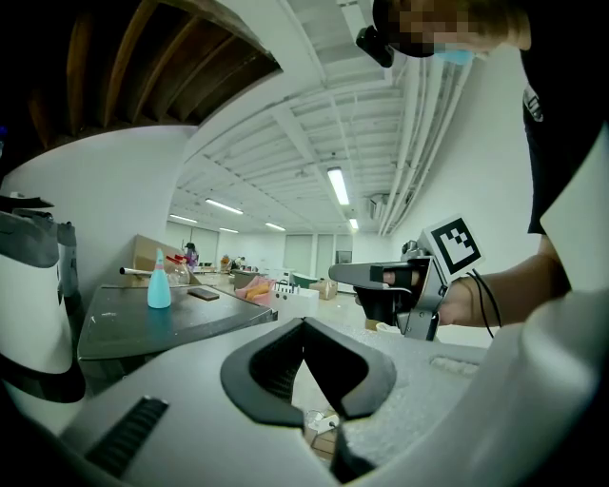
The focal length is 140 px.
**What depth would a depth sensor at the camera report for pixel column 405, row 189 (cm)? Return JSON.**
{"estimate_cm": 201}

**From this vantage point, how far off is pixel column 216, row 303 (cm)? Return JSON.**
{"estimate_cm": 53}

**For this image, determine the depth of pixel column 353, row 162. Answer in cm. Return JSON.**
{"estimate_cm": 212}

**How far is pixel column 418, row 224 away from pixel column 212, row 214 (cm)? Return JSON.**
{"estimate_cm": 634}

